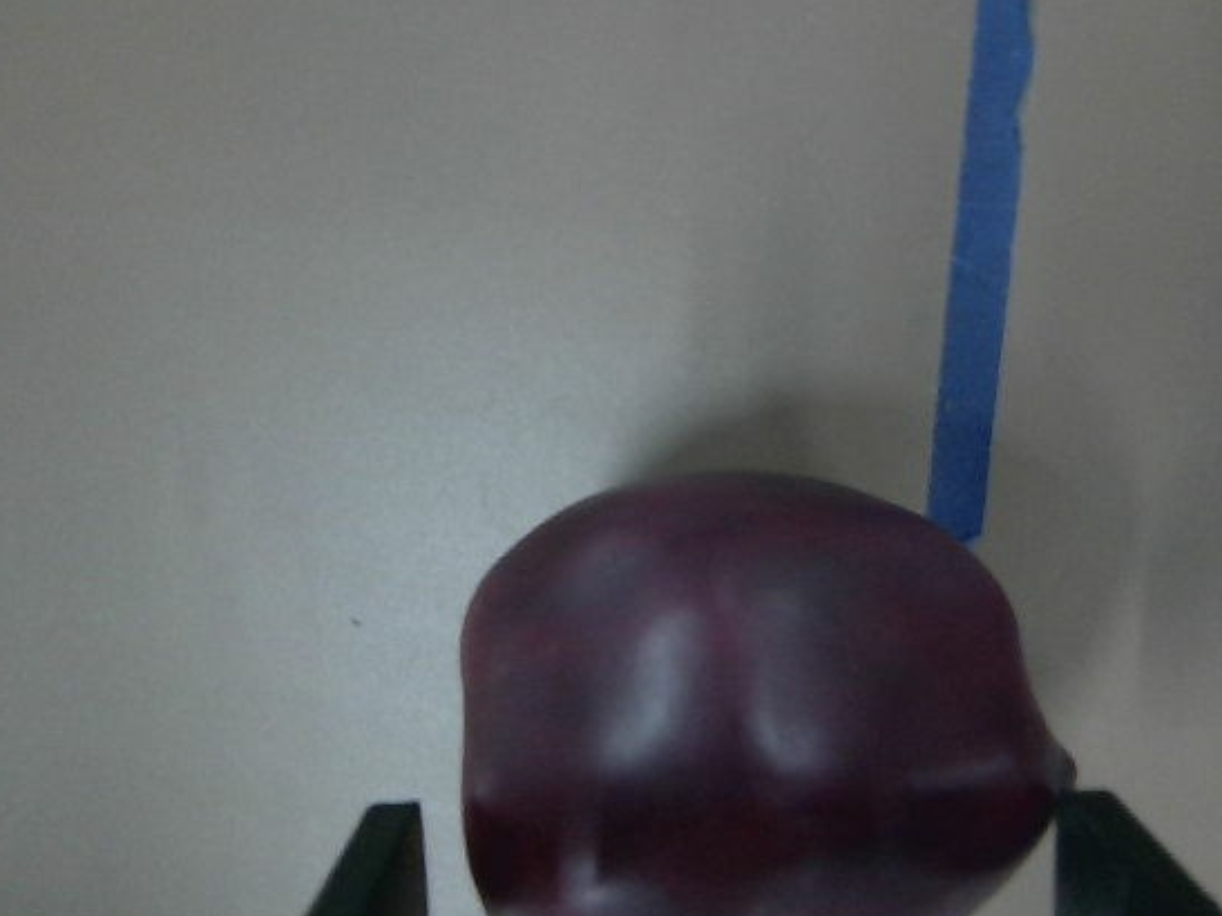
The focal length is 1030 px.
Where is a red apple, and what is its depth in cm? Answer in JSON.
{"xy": [765, 756], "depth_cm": 13.3}
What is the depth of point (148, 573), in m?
0.213
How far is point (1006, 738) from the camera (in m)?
0.143
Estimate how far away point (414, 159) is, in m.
0.187
